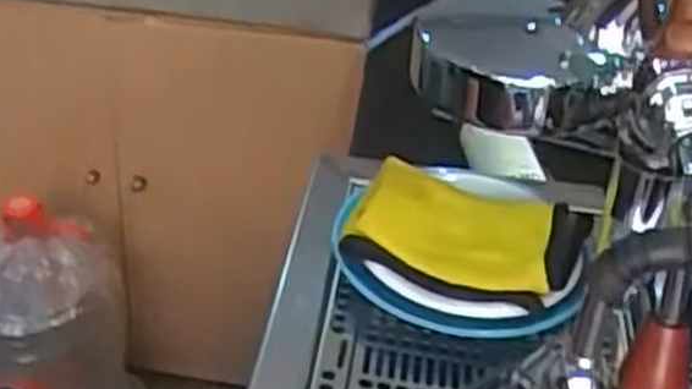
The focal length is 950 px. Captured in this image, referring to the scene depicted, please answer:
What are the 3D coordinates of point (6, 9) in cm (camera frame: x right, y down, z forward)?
(-56.6, -30.9, 155.5)

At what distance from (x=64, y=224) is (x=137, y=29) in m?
0.369

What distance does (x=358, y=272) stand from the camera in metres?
0.559

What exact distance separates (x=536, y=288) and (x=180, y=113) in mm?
1089

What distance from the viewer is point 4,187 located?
173.9 centimetres

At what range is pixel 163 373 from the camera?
6.170 feet

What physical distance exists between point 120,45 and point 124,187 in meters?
0.291

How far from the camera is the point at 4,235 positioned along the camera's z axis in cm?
154.1

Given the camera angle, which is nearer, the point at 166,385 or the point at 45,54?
the point at 45,54

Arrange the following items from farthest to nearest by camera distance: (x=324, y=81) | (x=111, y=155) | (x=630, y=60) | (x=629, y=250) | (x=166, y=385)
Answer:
(x=166, y=385), (x=111, y=155), (x=324, y=81), (x=630, y=60), (x=629, y=250)

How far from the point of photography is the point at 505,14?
0.444 metres

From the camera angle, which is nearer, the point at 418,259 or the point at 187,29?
the point at 418,259

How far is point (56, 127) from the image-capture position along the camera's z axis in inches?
64.46

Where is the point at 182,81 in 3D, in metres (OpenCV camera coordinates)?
(-0.262, -0.182, 1.514)

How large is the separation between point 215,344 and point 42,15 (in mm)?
687

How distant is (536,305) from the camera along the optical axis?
0.546 metres

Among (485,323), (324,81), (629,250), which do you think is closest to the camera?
(629,250)

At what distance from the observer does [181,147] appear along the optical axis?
5.209ft

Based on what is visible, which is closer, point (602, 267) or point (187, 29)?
point (602, 267)

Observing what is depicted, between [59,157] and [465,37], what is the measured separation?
1.325 metres

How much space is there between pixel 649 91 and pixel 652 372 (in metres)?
0.117

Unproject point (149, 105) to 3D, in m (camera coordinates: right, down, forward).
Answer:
(-0.319, -0.144, 1.531)

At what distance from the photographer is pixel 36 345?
1.522 meters
